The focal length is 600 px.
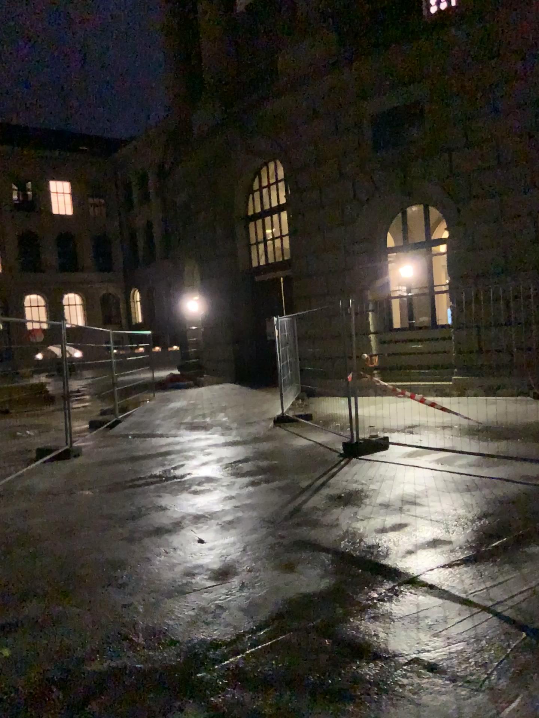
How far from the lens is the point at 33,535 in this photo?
4.89 metres

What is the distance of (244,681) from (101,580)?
1.54 m

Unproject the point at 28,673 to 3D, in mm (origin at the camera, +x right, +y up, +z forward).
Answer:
(-1125, -1509, 2805)

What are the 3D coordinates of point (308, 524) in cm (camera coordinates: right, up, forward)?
(32, -138, 478)

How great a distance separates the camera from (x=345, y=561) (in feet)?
13.1

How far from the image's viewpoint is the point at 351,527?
4.66m

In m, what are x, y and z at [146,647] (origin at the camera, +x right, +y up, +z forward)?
(-0.61, -1.48, 2.98)

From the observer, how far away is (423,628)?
302cm

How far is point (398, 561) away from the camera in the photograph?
12.9ft

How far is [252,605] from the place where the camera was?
133 inches

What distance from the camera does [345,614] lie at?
322 cm

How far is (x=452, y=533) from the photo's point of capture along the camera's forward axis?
4395mm

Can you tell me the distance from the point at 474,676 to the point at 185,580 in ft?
6.08

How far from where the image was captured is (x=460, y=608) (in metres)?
3.23
